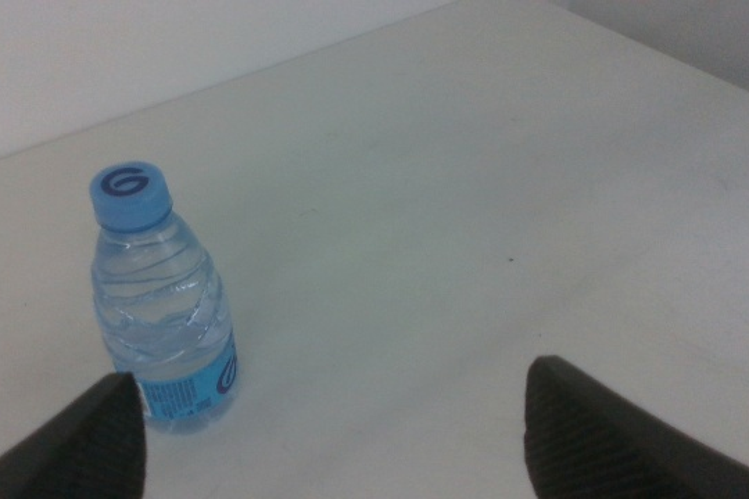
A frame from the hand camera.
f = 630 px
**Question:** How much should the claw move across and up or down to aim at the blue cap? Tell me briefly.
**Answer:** Approximately 85 mm left and 1 mm up.

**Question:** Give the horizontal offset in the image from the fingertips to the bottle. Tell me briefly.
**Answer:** Close to 75 mm left.

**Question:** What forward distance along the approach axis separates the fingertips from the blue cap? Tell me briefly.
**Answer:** 158 mm more.

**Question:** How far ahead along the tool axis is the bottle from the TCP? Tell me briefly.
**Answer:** About 151 mm along the axis.

